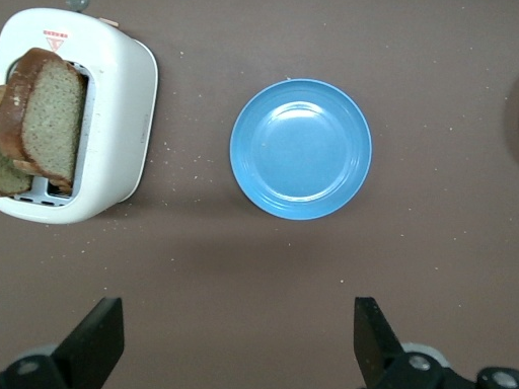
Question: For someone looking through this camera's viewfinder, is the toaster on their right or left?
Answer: Left.

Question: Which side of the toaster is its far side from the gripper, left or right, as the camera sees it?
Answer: Left.

